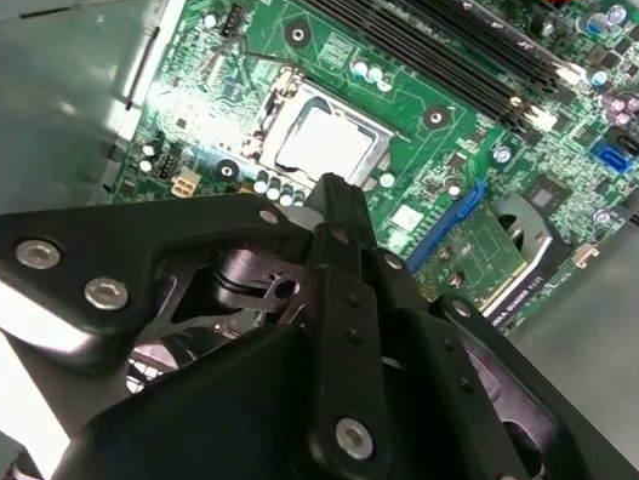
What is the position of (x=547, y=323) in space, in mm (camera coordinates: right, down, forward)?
(130, 48, 279)

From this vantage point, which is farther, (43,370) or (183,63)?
(183,63)

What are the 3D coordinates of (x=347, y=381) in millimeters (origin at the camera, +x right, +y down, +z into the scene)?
(4, 21, 73)

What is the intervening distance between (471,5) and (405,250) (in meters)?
0.127

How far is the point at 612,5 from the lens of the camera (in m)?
0.207

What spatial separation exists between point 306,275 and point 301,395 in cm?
3.8

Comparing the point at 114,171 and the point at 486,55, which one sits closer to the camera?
the point at 486,55

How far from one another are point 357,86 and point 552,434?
6.69 inches

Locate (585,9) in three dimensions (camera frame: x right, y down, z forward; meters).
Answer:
(0.113, -0.098, 0.207)

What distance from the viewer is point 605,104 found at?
0.224 meters

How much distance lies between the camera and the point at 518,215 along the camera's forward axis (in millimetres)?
210

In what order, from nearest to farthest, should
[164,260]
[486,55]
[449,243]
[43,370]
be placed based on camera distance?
[43,370], [164,260], [486,55], [449,243]

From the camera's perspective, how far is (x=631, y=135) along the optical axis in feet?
0.760

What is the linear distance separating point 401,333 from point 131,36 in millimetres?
168

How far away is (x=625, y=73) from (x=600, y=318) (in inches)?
4.62

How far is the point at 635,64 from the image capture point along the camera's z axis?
218mm

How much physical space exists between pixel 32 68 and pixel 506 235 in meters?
0.180

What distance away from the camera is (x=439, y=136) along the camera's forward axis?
0.235m

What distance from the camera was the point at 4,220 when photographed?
0.073 m

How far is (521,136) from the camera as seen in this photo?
216mm

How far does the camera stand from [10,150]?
131 millimetres

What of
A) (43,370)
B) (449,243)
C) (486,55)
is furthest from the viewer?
(449,243)
